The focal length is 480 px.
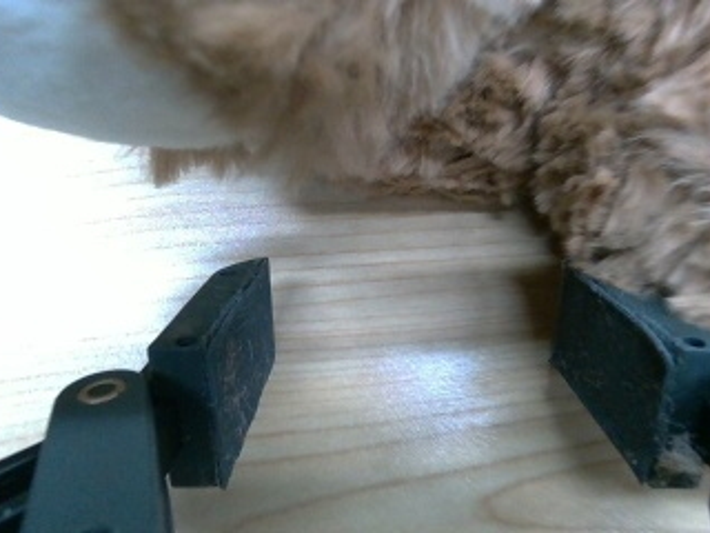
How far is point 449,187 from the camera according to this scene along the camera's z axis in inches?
4.40

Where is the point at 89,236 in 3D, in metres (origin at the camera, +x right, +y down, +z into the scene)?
(-0.067, -0.008, 0.122)

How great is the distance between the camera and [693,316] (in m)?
0.06

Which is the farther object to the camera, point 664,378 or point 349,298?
point 349,298

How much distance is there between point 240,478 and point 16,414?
4.9 centimetres

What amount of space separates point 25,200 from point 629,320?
140 mm

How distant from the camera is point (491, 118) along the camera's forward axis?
0.09m

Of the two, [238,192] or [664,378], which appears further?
[238,192]

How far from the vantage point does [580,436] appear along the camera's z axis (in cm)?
10.2

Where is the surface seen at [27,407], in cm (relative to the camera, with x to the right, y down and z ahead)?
(-6.8, 2.9, 10.1)

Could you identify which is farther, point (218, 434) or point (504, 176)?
point (504, 176)

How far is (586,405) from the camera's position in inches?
3.16

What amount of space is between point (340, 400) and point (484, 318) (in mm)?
40

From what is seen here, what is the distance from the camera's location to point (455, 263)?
123 millimetres

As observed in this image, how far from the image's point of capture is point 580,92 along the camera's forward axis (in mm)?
85

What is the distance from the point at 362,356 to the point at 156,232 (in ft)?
0.20

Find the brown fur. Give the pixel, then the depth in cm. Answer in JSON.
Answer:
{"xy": [606, 143], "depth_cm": 8.2}

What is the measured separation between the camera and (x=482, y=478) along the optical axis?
0.10 m
